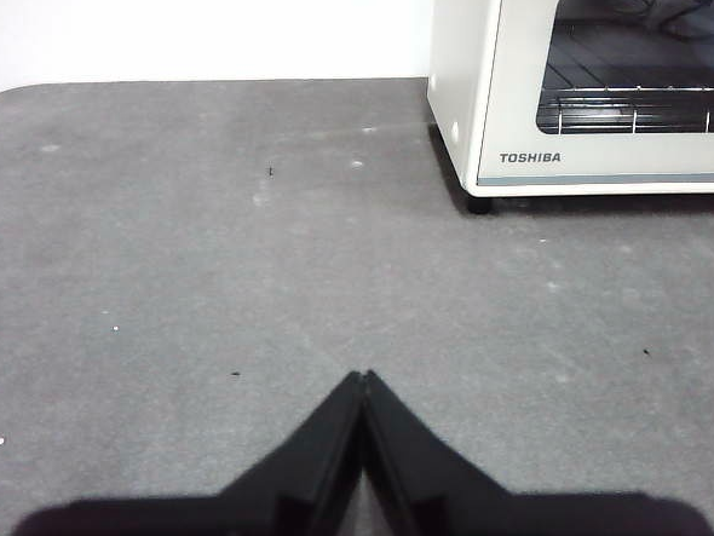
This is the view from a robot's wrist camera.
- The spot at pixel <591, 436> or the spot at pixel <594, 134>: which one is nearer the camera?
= spot at pixel <591, 436>
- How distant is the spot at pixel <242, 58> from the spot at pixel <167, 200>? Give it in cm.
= 31.3
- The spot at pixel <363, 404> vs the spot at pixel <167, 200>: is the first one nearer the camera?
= yes
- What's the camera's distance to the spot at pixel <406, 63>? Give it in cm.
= 68.6
